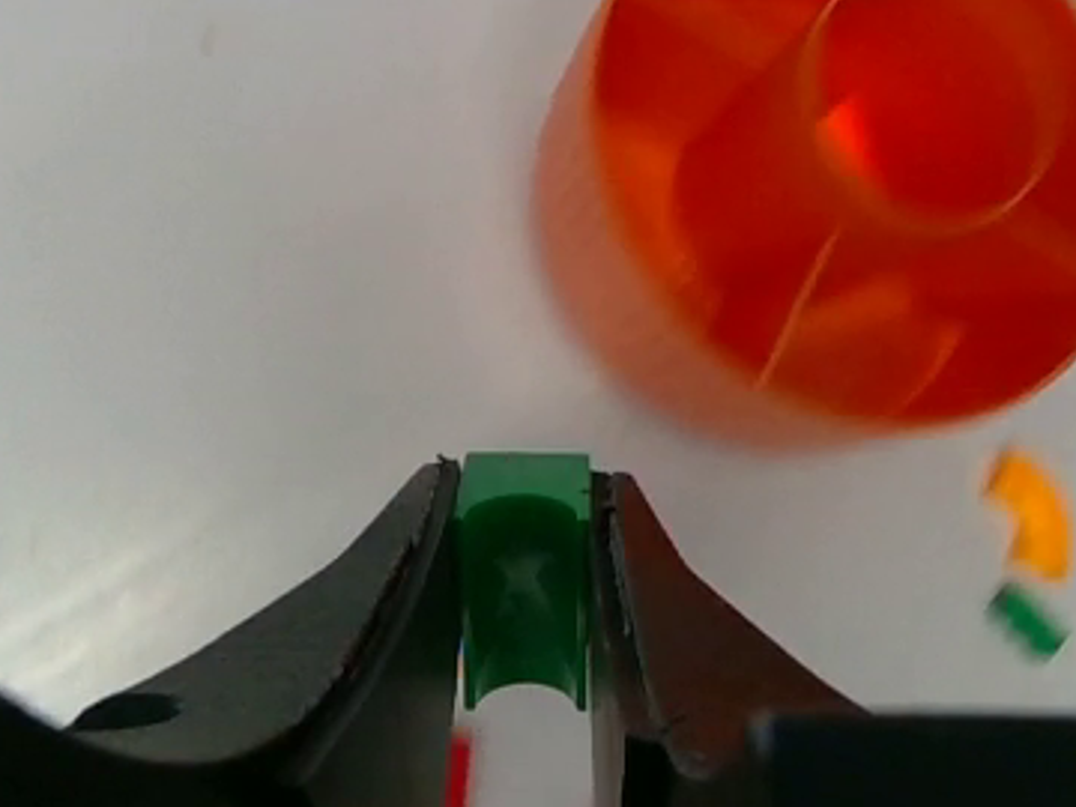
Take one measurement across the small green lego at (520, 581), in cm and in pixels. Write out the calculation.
Actual size: about 1.1 cm
Endpoints: (464, 581), (590, 581)
Apparent size = 590 - 464 = 126 px
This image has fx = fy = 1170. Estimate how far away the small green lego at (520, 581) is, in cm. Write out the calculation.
Depth = focal length * actual size / apparent size = 1170 * 1.1 / 126 = 10.2 cm
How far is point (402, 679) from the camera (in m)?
0.081
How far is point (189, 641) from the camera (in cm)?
31.5
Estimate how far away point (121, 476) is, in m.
0.318
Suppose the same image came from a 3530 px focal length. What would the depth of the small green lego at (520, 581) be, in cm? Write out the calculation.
Depth = focal length * actual size / apparent size = 3530 * 1.1 / 126 = 30.8 cm
